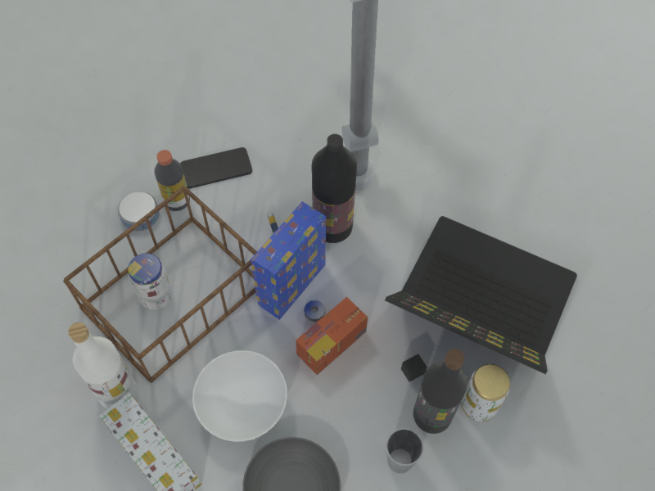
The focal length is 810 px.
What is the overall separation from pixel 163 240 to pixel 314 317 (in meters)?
0.371

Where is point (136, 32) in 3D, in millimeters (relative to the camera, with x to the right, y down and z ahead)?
(-481, -536, 2049)

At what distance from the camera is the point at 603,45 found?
204.1 cm

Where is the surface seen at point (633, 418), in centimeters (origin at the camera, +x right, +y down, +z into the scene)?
(59.1, 33.5, 157.4)

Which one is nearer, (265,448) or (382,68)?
(265,448)

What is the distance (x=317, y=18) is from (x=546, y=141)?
2.163 ft

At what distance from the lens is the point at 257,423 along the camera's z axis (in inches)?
61.25

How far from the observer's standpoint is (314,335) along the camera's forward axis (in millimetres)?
1571

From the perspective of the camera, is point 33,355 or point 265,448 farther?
point 33,355

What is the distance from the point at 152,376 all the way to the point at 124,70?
801 mm

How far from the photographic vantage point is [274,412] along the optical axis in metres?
1.551

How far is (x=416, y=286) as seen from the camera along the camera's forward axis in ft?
5.562

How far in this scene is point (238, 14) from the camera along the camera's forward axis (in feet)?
6.830

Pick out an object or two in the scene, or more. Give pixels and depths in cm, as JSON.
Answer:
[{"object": "can", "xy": [137, 209], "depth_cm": 175.3}, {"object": "laptop", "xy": [487, 292], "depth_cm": 168.9}]

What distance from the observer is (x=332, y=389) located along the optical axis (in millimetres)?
1598

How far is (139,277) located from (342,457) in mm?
519

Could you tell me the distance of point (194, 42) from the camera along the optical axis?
2033mm

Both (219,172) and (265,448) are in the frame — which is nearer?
(265,448)
